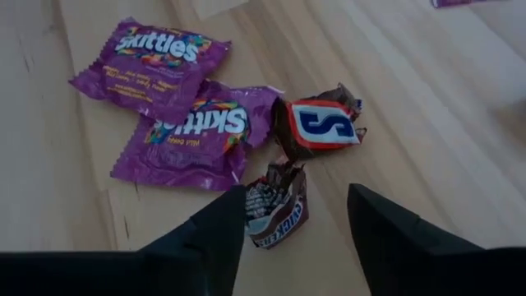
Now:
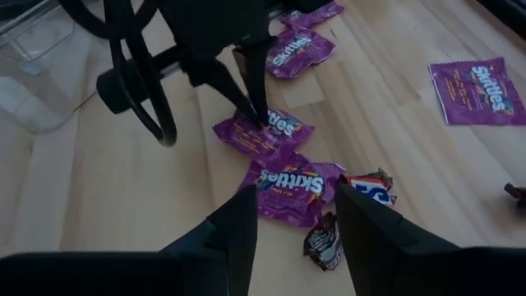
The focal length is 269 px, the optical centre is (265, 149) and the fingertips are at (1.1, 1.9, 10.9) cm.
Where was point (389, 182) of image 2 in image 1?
[354, 107]
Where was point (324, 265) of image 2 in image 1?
[254, 242]
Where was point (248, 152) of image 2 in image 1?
[134, 104]
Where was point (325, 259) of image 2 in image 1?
[254, 232]
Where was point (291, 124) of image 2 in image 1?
[193, 44]
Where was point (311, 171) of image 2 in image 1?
[226, 101]
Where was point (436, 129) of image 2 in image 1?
[421, 16]
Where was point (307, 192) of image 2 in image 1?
[221, 135]
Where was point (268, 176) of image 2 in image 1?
[163, 122]
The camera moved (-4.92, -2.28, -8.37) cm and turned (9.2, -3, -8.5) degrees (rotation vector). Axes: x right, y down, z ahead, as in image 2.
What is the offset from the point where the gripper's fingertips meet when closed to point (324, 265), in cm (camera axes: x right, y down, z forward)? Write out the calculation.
In image 1: (254, 242)
Lens distortion: small
Without the rotation = (254, 242) rotated by (-9.2, 3, 8.5) degrees = (250, 291)
Disparity in x = 250 - 324 = -74 px
Pixels from centre = 250 - 265 = -15 px
Depth = (focal length × move right - pixels from centre × move ahead) / disparity = (269 × (-4.92) - (-15) × (-8.37)) / (-74) = (-1323.48 - 125.55) / (-74) = -1449.03 / (-74) = 19.6 cm
Right of the camera = (x - centre x) × depth / focal length = (324 - 265) × 19.6 / 269 = 4.3 cm
Down from the camera = (y - centre y) × depth / focal length = (265 - 149) × 19.6 / 269 = 8.5 cm
Offset = (right, down, depth) - fingertips = (4.3, 8.5, 19.6) - (1.1, 1.9, 10.9) = (3.2, 6.6, 8.7) cm
Is that point where the fingertips would close? no
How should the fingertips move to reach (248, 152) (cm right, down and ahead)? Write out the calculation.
In image 1: (134, 104)
Lens distortion: small
Without the rotation = (134, 104) rotated by (-9.2, 3, 8.5) degrees = (158, 131)
Disparity in x = 158 - 248 = -90 px
Pixels from centre = 158 - 265 = -107 px
Depth = (focal length × move right - pixels from centre × move ahead) / disparity = (269 × (-4.92) - (-107) × (-8.37)) / (-90) = (-1323.48 - 895.59) / (-90) = -2219.07 / (-90) = 24.7 cm
Right of the camera = (x - centre x) × depth / focal length = (248 - 265) × 24.7 / 269 = -1.6 cm
Down from the camera = (y - centre y) × depth / focal length = (152 - 149) × 24.7 / 269 = 0.3 cm
Offset = (right, down, depth) - fingertips = (-1.6, 0.3, 24.7) - (1.1, 1.9, 10.9) = (-2.7, -1.6, 13.8) cm
Is that point where the fingertips would close? no
